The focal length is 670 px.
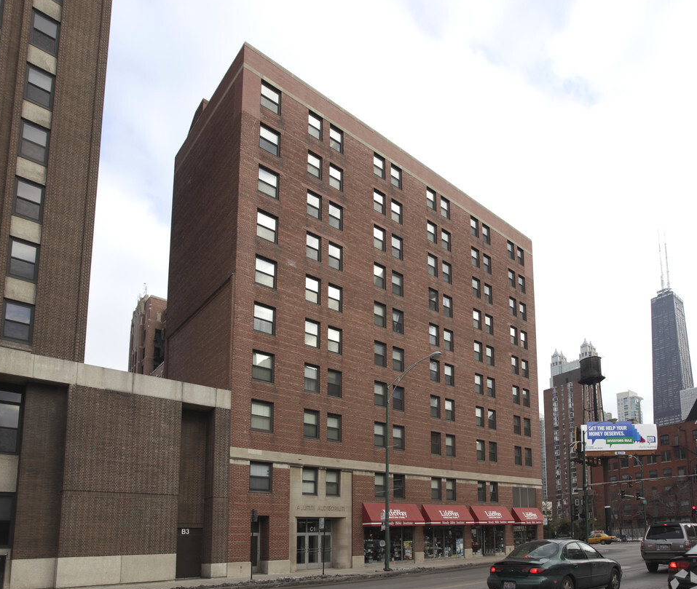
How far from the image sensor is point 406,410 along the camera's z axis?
1698 inches

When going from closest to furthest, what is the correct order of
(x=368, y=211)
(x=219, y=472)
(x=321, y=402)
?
(x=219, y=472) < (x=321, y=402) < (x=368, y=211)

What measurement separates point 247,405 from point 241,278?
653cm

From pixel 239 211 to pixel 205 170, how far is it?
8.05 m

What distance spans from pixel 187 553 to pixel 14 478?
28.1 ft

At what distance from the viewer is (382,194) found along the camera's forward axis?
46.2 metres

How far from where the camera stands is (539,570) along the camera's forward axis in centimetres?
1569

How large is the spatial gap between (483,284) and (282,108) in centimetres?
2399

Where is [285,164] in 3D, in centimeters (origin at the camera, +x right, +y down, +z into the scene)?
(-365, -756, 3883)

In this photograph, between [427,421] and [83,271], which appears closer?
[83,271]

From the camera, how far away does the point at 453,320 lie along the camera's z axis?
164 feet

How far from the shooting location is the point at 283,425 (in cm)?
3462

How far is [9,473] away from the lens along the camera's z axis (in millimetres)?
25422

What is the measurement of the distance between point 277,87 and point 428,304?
60.2ft

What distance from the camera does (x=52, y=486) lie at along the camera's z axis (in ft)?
86.0

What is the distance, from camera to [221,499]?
30.8 meters

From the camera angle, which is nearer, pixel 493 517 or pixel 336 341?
pixel 336 341

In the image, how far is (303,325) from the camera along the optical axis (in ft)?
122

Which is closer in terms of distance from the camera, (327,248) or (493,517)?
(327,248)

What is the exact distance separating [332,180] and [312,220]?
3.91 metres

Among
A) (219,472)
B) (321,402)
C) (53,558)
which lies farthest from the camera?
(321,402)

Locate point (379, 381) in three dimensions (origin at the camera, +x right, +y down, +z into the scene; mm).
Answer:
(1963, 5477, 41672)

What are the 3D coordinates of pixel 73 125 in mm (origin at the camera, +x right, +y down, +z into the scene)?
(-12447, -7660, 30109)
